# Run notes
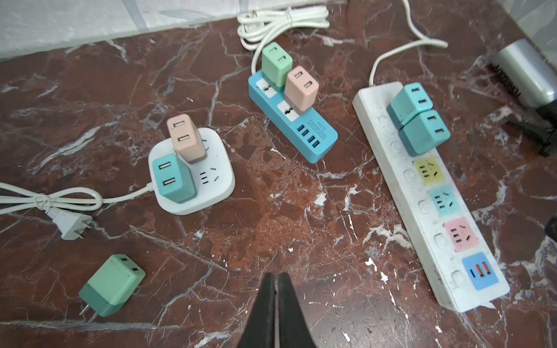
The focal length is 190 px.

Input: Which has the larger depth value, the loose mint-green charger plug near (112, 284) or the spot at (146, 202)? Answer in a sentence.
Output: The spot at (146, 202) sits farther back.
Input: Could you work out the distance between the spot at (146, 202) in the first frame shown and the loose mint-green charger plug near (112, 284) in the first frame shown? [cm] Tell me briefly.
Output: Close to 9.5 cm.
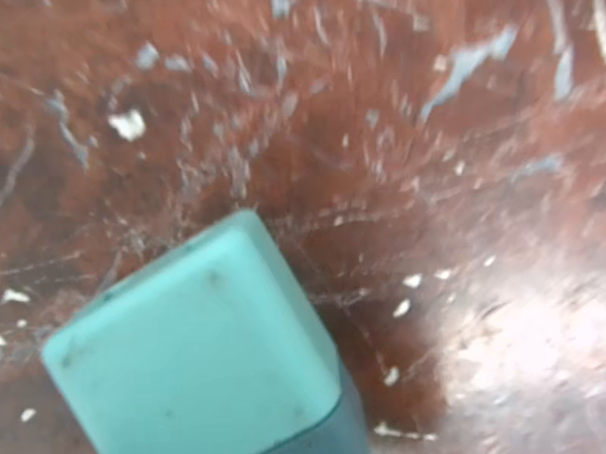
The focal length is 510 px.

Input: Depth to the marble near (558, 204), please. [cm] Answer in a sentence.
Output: It's roughly 10.3 cm from the lens.
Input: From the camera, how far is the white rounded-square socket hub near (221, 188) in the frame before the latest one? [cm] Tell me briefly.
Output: Around 25.3 cm.
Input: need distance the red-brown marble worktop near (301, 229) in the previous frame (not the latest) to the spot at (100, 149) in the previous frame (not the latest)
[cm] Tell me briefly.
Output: About 31.5 cm, straight-line.
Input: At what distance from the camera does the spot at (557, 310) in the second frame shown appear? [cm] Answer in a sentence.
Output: It's roughly 10.8 cm from the lens.
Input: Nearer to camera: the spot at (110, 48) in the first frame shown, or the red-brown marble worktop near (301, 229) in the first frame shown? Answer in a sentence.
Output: The red-brown marble worktop near (301, 229) in the first frame shown is nearer.
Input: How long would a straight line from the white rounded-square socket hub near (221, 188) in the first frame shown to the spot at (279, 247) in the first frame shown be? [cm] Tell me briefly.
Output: Estimated: 10.7 cm.
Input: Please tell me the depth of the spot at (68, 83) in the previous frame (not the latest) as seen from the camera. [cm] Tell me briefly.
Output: Roughly 32.1 cm.
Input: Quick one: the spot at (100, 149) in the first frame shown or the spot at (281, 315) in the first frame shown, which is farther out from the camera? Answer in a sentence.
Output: The spot at (100, 149) in the first frame shown is farther.
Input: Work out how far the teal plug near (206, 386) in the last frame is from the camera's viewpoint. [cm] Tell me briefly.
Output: Somewhere near 8.1 cm.
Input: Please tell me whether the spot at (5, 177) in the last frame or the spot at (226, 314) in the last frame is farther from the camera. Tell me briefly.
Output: The spot at (5, 177) in the last frame, I'd say.
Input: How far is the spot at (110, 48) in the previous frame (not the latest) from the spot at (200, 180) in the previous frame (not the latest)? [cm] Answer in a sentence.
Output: I get 30.8 cm.
